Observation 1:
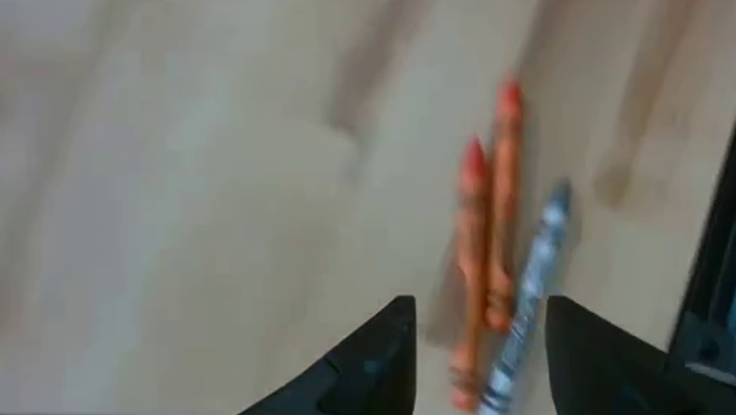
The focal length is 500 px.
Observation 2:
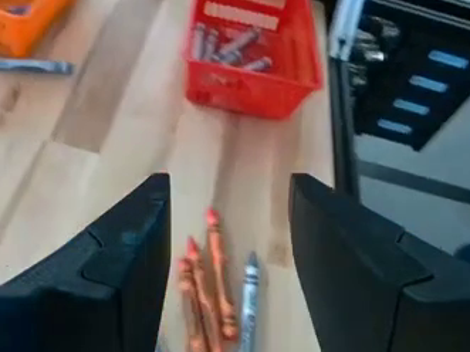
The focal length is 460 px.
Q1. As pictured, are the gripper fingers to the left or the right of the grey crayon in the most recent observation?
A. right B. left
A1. A.

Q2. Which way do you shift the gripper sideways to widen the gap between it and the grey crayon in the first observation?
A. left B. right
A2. A.

